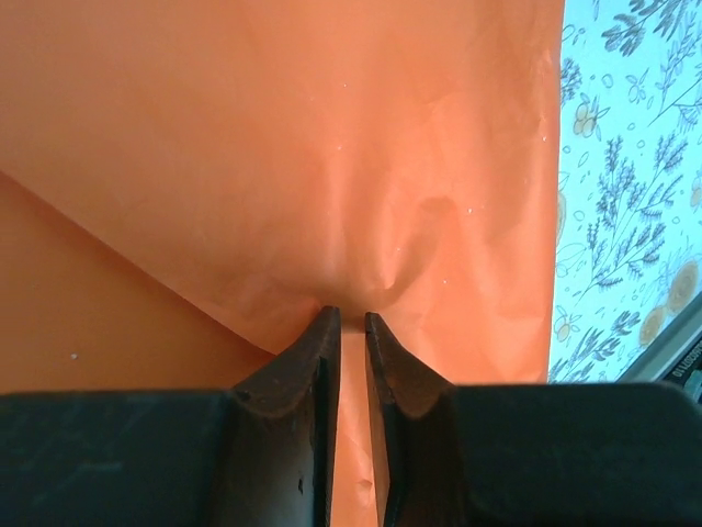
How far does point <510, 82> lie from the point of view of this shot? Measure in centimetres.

16.0 cm

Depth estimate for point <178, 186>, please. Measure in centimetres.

11.6 cm

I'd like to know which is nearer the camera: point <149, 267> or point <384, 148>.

point <149, 267>

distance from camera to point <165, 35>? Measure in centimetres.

10.6 cm

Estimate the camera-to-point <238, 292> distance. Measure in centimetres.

13.2 cm

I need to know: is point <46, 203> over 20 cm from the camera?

no

